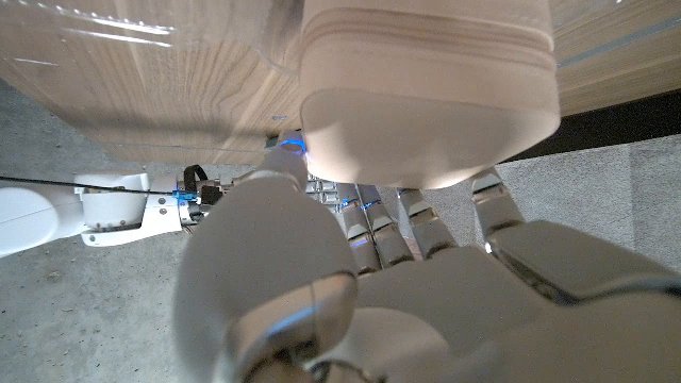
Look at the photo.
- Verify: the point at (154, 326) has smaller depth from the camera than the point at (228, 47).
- nope
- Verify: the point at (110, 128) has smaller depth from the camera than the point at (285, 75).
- nope
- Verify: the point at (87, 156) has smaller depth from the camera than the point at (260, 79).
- nope
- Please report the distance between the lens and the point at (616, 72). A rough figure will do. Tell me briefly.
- 0.26 m, roughly.
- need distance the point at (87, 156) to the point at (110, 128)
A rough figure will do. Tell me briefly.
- About 0.31 m.
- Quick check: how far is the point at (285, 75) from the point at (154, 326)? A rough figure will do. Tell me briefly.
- I get 0.76 m.
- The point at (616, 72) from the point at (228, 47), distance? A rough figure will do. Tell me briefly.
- I get 0.41 m.
